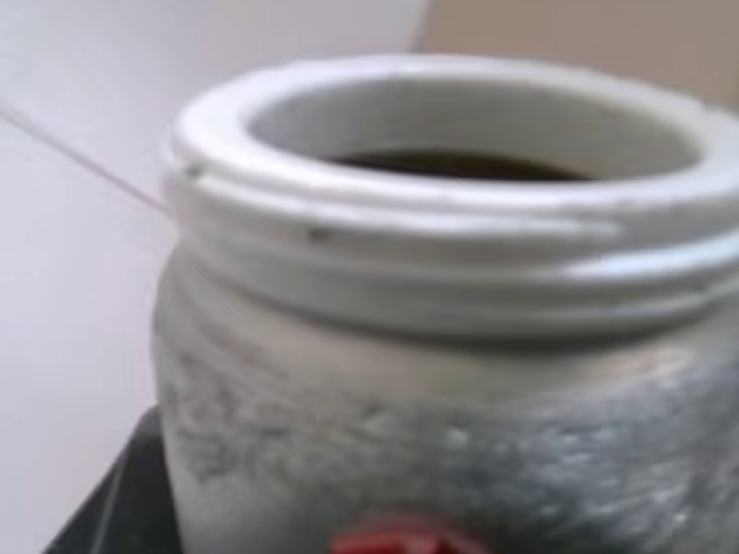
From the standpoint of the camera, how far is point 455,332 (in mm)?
52

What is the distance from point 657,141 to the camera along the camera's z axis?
0.213ft

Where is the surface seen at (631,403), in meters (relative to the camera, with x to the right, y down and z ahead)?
(0.016, 0.008, 0.054)

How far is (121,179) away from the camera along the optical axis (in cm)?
69.8

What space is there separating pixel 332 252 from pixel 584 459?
20 mm

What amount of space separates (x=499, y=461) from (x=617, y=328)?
0.035ft

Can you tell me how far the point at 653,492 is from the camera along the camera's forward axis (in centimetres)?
5.5

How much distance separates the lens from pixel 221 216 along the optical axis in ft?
0.180

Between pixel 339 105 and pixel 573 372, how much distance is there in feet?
0.089

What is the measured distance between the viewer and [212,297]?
0.057 meters

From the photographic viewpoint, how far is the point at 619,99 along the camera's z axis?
66mm

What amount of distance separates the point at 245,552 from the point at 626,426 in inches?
1.01

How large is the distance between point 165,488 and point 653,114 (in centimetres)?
4.6

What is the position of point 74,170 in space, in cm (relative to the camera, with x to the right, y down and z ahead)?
(-23.0, -8.3, 68.0)

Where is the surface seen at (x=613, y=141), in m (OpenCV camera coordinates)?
(0.018, -0.010, 0.066)

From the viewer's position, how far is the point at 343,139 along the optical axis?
67mm

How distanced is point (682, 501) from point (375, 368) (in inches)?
0.85

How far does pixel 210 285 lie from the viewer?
0.188 ft
